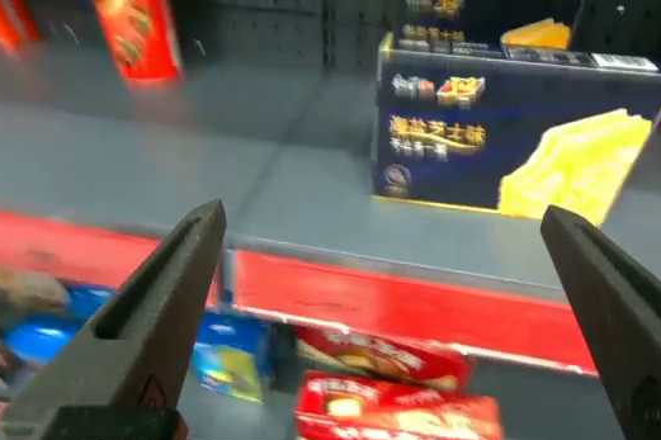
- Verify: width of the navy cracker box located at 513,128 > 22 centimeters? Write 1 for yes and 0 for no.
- 0
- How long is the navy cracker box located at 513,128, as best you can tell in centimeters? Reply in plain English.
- Lengthwise, the navy cracker box located at 513,128 comes in at around 15.7 centimeters.
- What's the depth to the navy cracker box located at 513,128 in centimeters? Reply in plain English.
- The navy cracker box located at 513,128 has a depth from the camera of 24.5 centimeters.
